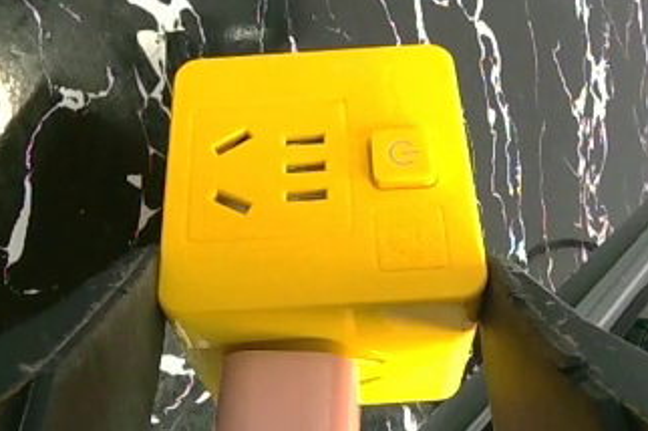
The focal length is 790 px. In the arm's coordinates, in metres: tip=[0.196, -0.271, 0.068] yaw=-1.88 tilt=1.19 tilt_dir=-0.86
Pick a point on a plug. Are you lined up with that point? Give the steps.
Plug: pixel (320, 284)
Going straight down, the gripper lands at: (324, 282)
Offset right in the image ≈ -0.010 m
Offset up in the image ≈ 0.001 m
Image right, in the arm's axes = (cos(yaw), sin(yaw)) = (cos(-1.88), sin(-1.88)) = (-0.304, -0.953)
Image up, in the arm's axes = (-sin(yaw), cos(yaw)) = (0.953, -0.304)
Move = offset right · image right + offset up · image up = -0.010 · (-0.304, -0.953) + 0.001 · (0.953, -0.304) = (0.004, 0.009) m
Target = tip + move = (0.196, -0.271) + (0.004, 0.009) = (0.200, -0.262) m
Distance to move = √(0.004² + 0.009²) = 0.010 m
Lined up (within 0.02 m)? 0.010 < 0.02, so yes
